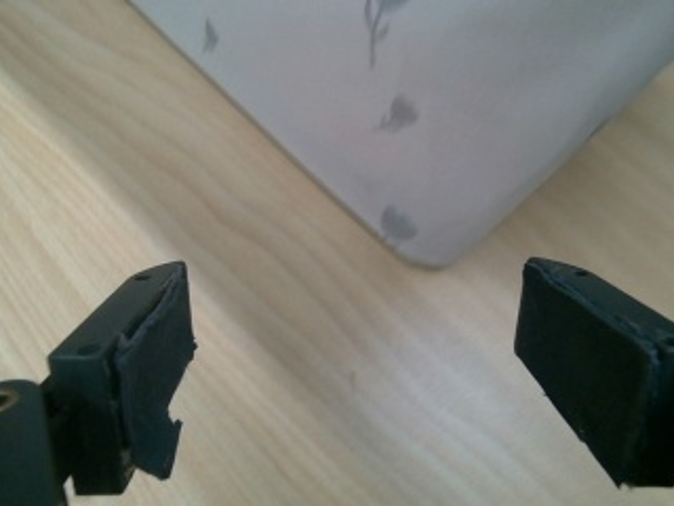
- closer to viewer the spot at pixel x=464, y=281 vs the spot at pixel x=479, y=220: spot at pixel x=479, y=220
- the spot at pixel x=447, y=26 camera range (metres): 0.134
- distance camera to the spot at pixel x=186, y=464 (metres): 0.173
